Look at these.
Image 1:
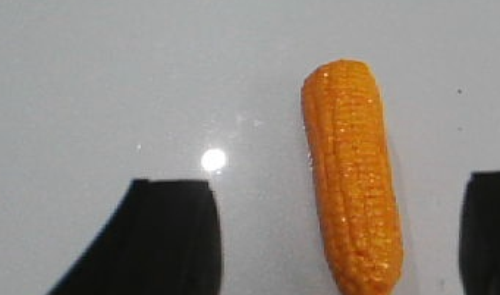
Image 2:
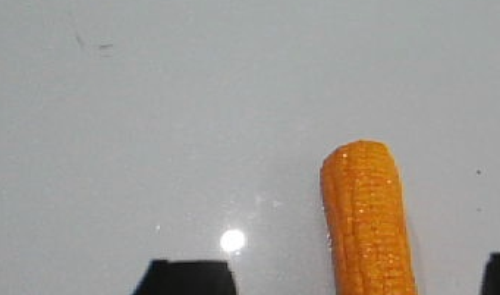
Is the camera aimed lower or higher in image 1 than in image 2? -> lower
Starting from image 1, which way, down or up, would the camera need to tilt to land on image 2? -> up
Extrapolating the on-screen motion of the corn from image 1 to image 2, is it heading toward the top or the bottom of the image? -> the bottom
